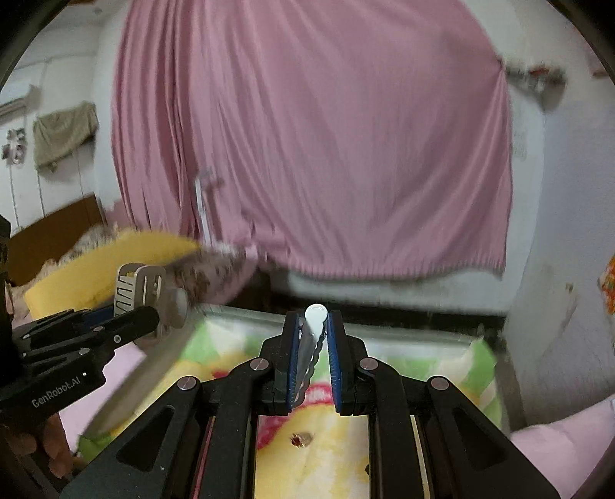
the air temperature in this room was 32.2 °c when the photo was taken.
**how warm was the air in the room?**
it was 32.2 °c in the room.

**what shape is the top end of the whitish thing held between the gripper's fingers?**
rounded

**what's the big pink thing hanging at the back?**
a curtain or cloth

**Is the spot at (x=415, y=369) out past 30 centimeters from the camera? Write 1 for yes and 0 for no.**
0

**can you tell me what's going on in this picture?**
a black gripper is holding a slim whitish item over a colourful, pale-edged surface, with a large pink cloth hanging behind it in a room with white walls.

